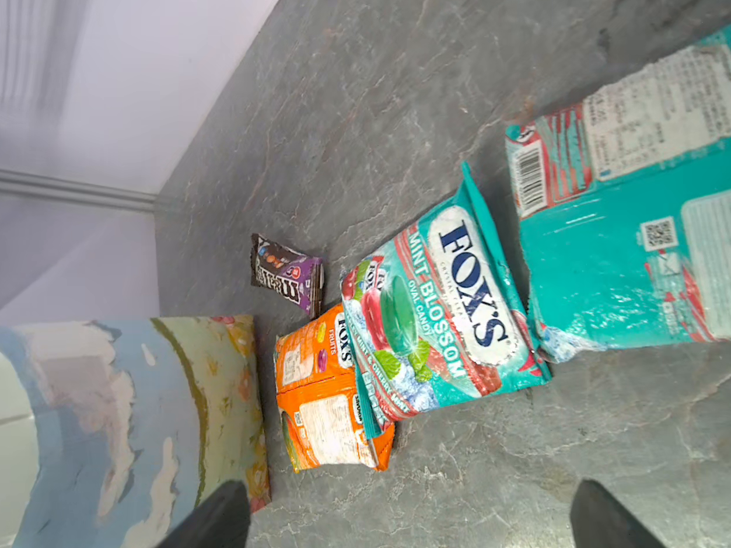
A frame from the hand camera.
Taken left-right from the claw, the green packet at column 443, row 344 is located 2.3 centimeters right.
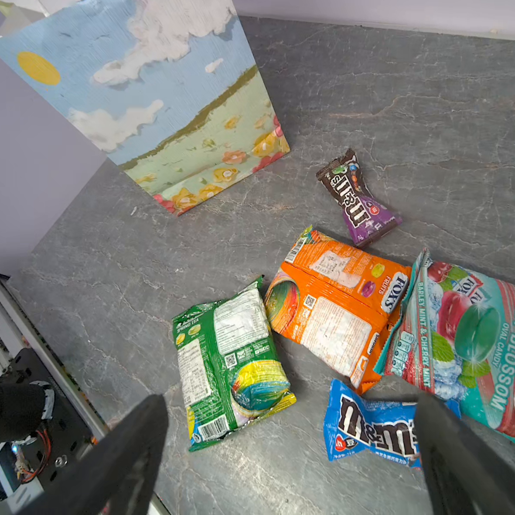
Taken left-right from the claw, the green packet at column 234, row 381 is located 5.7 centimeters left.
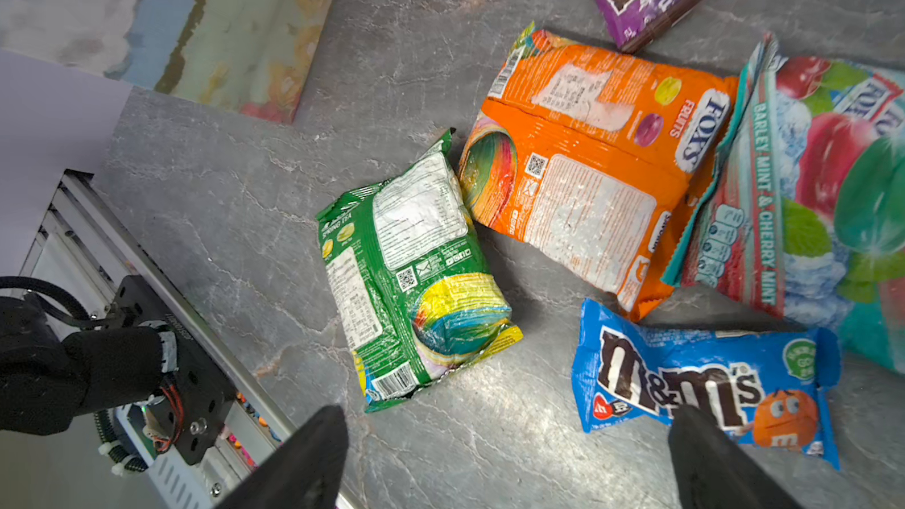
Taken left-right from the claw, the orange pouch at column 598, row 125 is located 5.0 centimeters right.
